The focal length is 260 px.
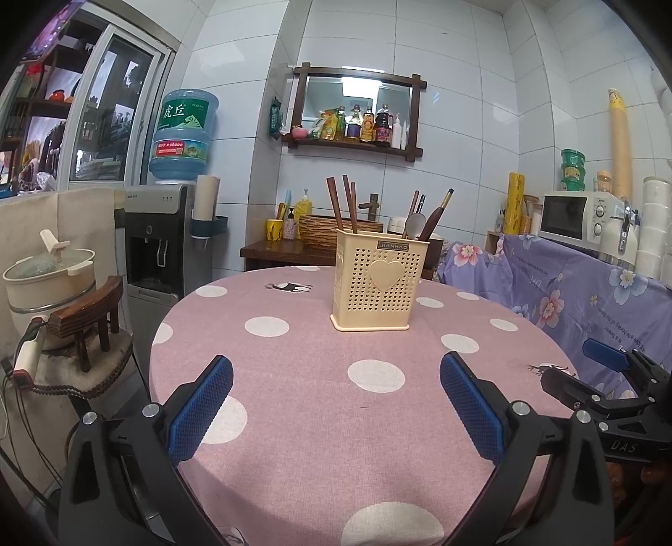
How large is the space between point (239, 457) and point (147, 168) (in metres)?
1.224

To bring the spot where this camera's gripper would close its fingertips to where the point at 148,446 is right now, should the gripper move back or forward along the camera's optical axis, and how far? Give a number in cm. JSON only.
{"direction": "back", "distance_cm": 8.4}

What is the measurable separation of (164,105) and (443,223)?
60.29 inches

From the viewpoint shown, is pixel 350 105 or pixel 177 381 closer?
pixel 177 381

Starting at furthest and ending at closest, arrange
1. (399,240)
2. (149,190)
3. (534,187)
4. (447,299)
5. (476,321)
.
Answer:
(534,187), (149,190), (447,299), (476,321), (399,240)

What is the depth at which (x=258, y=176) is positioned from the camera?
1.066 meters

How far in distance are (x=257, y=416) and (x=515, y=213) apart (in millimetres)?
1466

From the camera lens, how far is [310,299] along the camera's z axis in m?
0.524

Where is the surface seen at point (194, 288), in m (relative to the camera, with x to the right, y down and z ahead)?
(-0.586, 0.028, 0.947)

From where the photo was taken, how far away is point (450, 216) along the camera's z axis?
1365 millimetres

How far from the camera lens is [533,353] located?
1.176 feet

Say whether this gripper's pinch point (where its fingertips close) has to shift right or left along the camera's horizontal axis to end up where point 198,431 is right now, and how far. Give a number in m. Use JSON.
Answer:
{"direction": "left", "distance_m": 0.050}

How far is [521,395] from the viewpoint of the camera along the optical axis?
251mm

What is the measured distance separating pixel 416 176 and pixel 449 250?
537 millimetres

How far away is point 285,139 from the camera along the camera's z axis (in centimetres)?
124.7

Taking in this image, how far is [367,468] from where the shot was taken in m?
0.166

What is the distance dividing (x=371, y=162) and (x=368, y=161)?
1.6cm

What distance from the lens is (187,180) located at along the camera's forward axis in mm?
840

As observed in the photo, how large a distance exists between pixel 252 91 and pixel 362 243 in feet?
3.347

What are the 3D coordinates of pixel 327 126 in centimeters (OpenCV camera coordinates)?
(-4.9, -82.4, 118.7)

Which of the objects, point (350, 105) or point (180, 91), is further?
point (350, 105)

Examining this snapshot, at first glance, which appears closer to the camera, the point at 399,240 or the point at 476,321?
the point at 399,240

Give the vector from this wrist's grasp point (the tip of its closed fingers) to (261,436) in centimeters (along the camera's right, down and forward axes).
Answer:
(-6.5, 9.8, 5.6)

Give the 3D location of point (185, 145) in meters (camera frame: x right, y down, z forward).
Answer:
(-0.571, -0.517, 0.750)

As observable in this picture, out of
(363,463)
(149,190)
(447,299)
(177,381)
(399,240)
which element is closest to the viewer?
(363,463)

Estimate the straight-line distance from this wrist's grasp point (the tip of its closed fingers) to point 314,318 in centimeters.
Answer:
31.4

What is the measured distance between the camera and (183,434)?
0.062 meters
